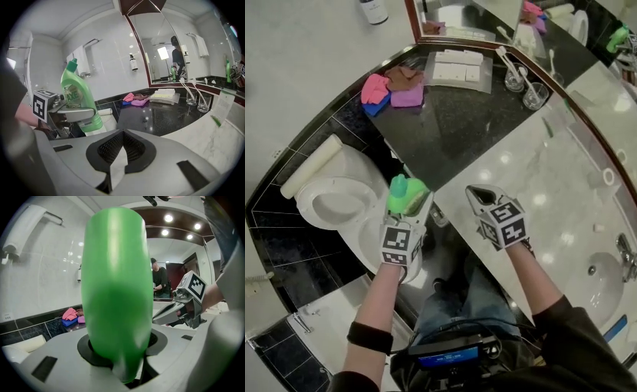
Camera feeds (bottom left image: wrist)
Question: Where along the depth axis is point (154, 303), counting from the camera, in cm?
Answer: 59.9 cm

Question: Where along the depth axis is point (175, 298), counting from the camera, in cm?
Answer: 15.0 cm

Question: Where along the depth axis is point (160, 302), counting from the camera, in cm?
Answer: 58.1 cm

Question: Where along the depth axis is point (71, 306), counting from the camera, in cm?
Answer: 42.0 cm

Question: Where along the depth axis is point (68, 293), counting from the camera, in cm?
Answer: 39.4 cm

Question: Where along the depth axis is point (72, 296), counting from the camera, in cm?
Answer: 43.5 cm

